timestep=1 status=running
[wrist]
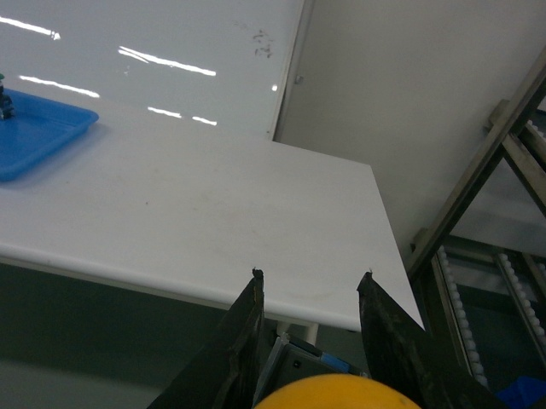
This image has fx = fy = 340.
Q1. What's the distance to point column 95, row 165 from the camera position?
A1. ~593 millimetres

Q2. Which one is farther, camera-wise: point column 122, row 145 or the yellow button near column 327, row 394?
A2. Point column 122, row 145

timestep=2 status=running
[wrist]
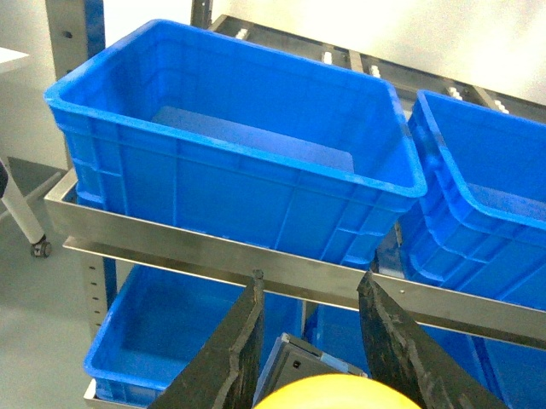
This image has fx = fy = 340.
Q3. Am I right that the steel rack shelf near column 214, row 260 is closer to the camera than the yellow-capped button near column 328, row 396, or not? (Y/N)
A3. N

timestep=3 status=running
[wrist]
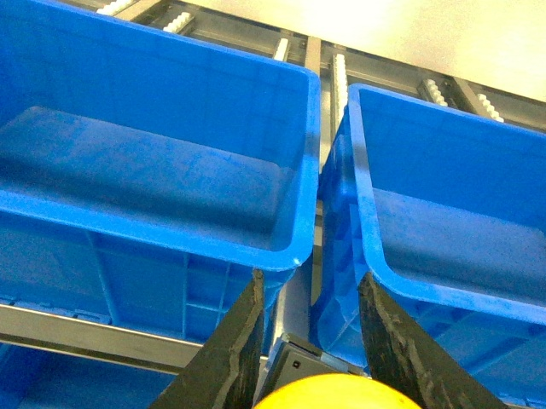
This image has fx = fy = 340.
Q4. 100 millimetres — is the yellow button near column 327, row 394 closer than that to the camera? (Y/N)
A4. Y

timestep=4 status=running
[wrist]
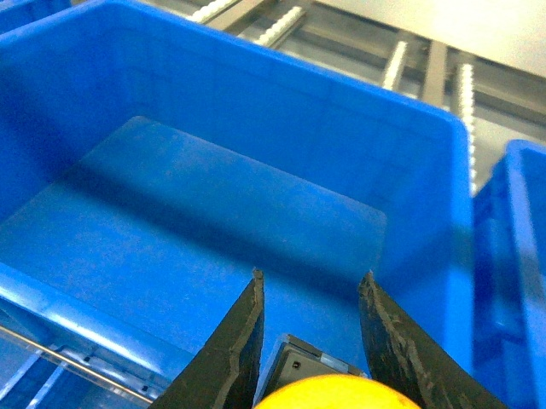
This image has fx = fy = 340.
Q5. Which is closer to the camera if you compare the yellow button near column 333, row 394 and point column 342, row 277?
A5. The yellow button near column 333, row 394

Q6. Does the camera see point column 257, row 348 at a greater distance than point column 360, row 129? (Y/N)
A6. N

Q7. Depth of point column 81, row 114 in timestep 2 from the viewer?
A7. ~339 millimetres

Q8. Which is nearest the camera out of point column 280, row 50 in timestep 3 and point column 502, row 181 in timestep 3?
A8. Point column 502, row 181 in timestep 3

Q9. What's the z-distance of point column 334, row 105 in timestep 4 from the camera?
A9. ~370 millimetres

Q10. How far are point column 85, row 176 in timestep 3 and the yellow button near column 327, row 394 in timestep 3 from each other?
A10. ~474 millimetres

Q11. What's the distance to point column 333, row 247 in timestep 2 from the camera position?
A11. ~443 millimetres

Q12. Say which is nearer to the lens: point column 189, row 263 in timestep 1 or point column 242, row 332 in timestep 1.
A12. Point column 242, row 332 in timestep 1

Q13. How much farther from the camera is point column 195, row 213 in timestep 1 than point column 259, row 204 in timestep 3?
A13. 80 millimetres

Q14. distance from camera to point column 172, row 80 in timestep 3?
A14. ~458 millimetres

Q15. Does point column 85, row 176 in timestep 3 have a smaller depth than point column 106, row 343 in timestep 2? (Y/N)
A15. Y

